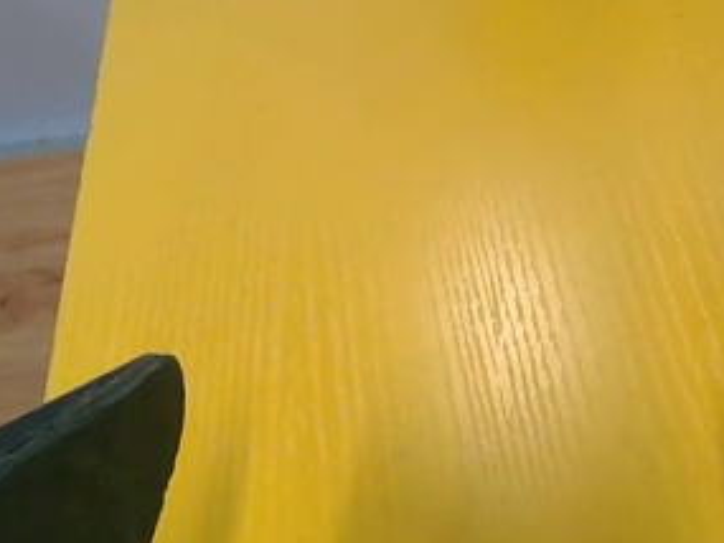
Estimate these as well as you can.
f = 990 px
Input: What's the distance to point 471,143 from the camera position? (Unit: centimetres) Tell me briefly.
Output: Somewhere near 24.1 cm.
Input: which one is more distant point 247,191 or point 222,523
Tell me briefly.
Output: Point 247,191 is the more distant one.
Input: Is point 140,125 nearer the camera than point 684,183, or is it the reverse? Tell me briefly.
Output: Point 684,183 is in front.
